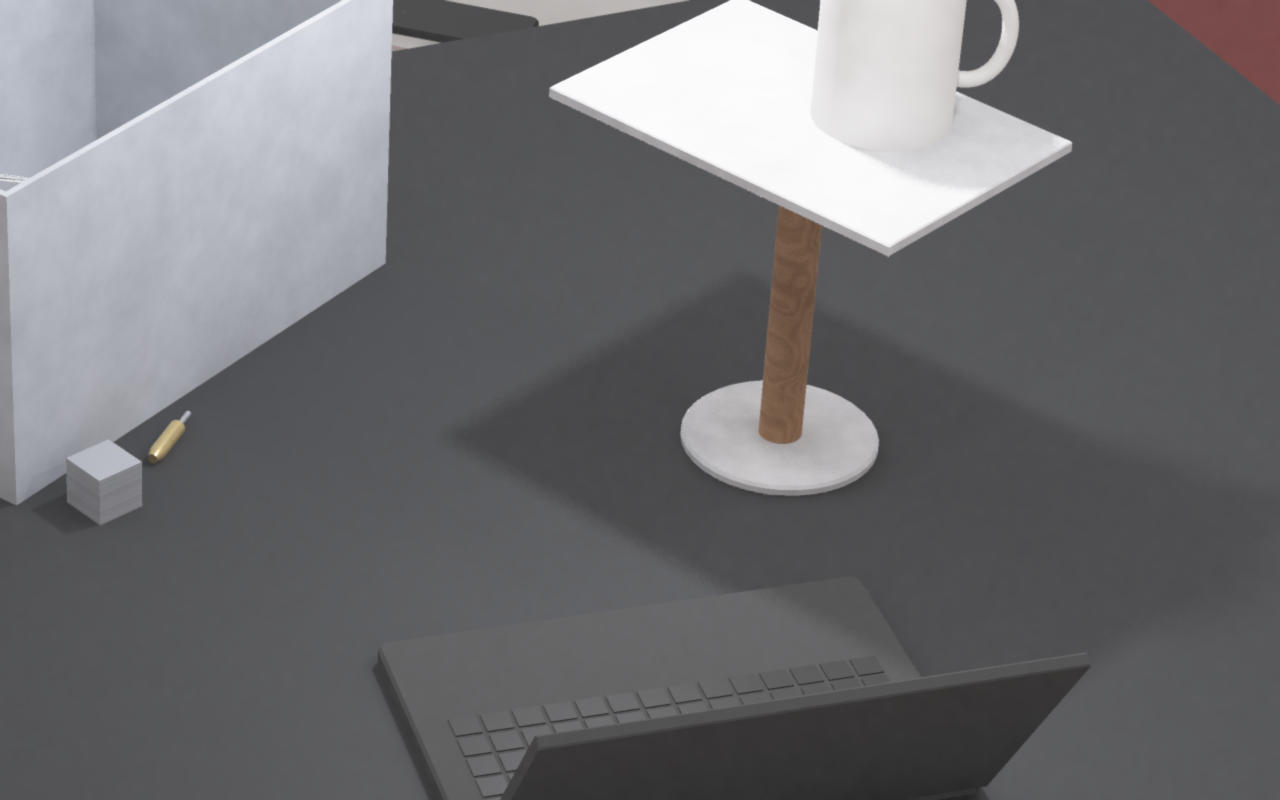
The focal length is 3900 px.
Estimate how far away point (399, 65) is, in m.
2.93
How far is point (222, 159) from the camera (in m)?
2.48
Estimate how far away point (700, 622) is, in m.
2.33
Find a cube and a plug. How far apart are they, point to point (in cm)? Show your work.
Cube: pixel (104, 482), depth ≈ 238.9 cm
Plug: pixel (168, 439), depth ≈ 247.0 cm
Offset in the image plane ≈ 3.9 cm
Depth offset = 247.0 − 238.9 = 8.1 cm
Total distance = √(offset in the image plane² + depth offset²) = √(3.9² + 8.1²) = 9.0 cm
